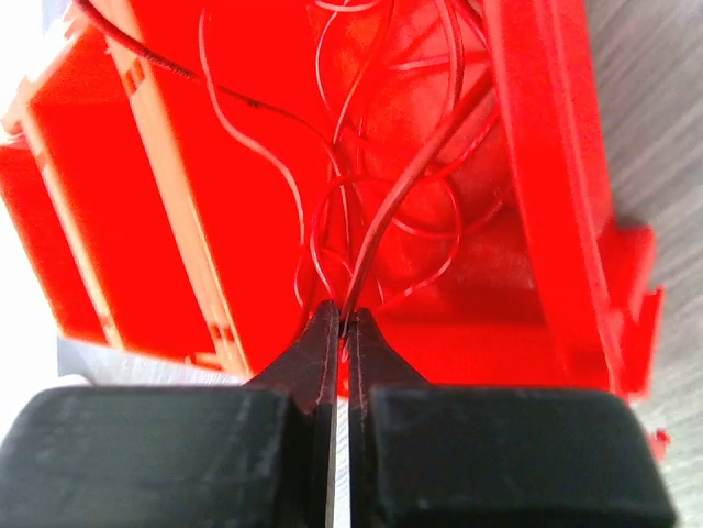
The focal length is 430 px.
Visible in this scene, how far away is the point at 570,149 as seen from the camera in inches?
2.60

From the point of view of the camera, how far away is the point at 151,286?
0.24m

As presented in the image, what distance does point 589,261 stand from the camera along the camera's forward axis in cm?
7.0

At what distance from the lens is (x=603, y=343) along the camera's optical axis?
0.238ft

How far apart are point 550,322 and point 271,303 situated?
0.335 ft

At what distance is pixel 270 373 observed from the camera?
0.09m

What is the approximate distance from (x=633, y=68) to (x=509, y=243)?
6.3 cm

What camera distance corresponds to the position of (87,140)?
22.3cm

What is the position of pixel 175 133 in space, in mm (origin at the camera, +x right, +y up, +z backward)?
(-56, 41, -134)

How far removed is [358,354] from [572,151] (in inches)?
2.33

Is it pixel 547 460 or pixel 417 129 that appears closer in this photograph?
pixel 547 460

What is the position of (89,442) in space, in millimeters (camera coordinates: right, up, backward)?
(-20, -13, -32)

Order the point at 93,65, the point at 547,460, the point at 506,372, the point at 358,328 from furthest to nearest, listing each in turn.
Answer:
the point at 93,65 → the point at 506,372 → the point at 358,328 → the point at 547,460

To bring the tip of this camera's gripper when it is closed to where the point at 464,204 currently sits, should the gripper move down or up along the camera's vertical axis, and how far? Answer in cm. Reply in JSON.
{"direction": "up", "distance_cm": 4.0}

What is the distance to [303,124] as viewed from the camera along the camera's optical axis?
17.0 centimetres

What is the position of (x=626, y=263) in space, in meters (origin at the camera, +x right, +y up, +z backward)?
(0.070, 0.000, -0.109)

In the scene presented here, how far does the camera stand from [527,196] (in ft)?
0.24

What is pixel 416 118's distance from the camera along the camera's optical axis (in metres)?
0.16

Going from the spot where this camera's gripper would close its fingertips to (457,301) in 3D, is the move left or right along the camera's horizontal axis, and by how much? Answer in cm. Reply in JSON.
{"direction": "right", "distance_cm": 4.5}

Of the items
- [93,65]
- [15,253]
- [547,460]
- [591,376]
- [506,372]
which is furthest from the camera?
[15,253]

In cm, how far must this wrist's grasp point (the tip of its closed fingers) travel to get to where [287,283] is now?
2.7

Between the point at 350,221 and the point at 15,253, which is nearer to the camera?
the point at 350,221

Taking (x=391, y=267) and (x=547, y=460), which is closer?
(x=547, y=460)

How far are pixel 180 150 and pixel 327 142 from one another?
63 millimetres

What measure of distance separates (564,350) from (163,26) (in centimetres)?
14.0

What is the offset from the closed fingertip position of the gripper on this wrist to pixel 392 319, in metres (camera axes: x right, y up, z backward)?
(0.021, -0.008, -0.050)
